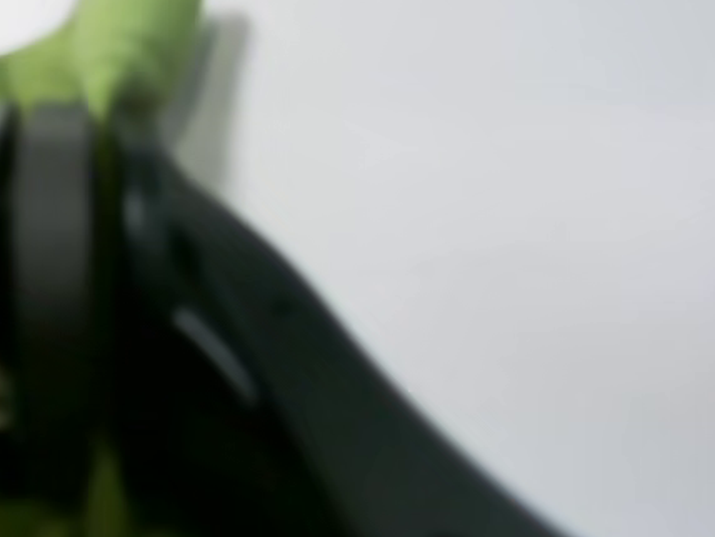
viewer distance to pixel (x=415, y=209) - 13.8 cm.
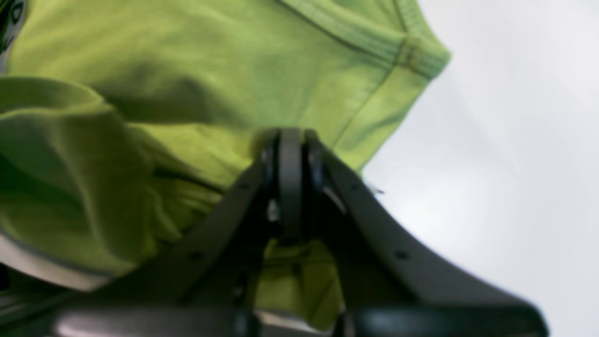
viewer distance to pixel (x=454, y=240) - 13.5 cm.
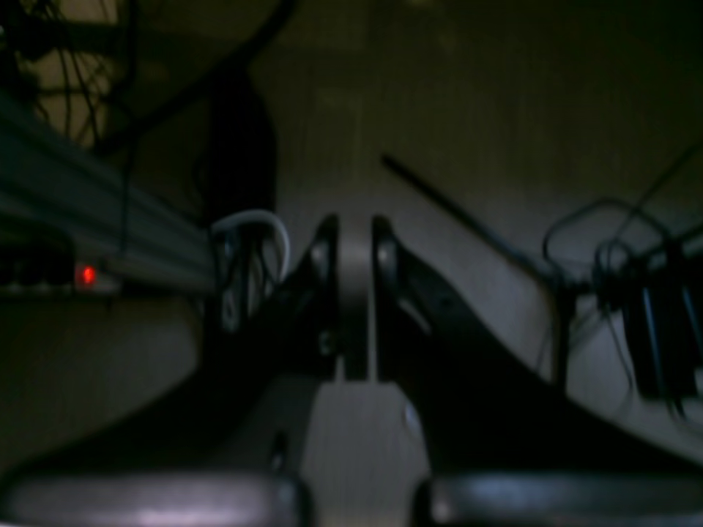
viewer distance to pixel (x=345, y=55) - 51.2 cm.
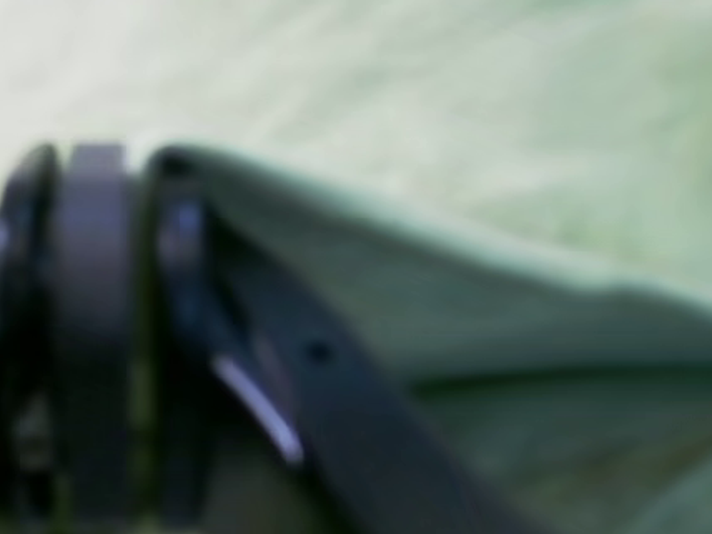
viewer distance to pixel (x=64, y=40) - 23.0 cm.
